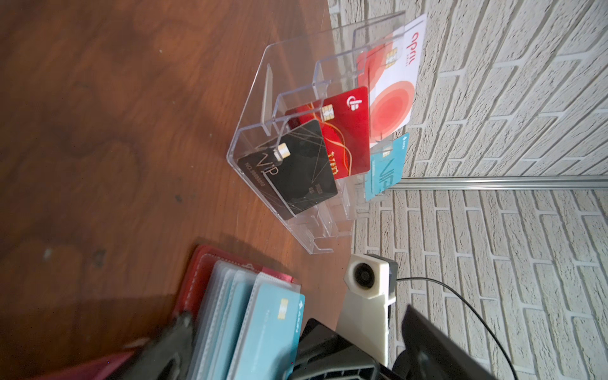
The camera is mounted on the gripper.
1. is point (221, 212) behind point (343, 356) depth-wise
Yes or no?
No
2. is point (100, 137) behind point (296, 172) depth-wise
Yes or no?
No
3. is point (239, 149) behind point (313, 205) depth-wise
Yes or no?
No
